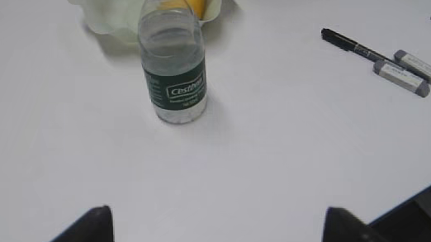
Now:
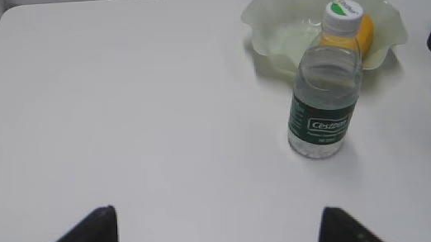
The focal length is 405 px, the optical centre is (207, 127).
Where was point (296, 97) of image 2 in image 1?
[146, 70]
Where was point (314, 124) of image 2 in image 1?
[172, 91]
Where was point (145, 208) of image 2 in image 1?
[27, 238]
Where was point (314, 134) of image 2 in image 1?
[176, 101]
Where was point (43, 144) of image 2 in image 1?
out of view
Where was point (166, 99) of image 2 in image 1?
[14, 111]
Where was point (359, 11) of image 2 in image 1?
out of view
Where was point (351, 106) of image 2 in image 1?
[201, 62]
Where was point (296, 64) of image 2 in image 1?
[140, 34]
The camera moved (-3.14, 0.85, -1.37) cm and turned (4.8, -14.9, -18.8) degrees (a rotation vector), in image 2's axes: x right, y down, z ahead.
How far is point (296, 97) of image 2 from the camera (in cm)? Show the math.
Same point in image 1: (146, 70)
Lens distortion: small
With the camera's turn undone = (146, 70) rotated by (-4.8, 14.9, 18.8) degrees = (266, 105)
Disparity in x = 266 - 296 = -30 px
Pixels from centre = 266 - 207 = 59 px
Depth = (focal length * move right - pixels from centre * move ahead) / disparity = (405 * (-3.14) - 59 * (-1.37)) / (-30) = (-1271.7 - (-80.83)) / (-30) = -1190.87 / (-30) = 39.7 cm
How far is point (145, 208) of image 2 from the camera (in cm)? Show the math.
Same point in image 1: (27, 238)
Lens distortion: small
With the camera's turn undone = (27, 238) rotated by (-4.8, 14.9, 18.8) degrees = (110, 220)
Disparity in x = 110 - 145 = -35 px
Pixels from centre = 110 - 207 = -97 px
Depth = (focal length * move right - pixels from centre * move ahead) / disparity = (405 * (-3.14) - (-97) * (-1.37)) / (-35) = (-1271.7 - 132.89) / (-35) = -1404.59 / (-35) = 40.1 cm
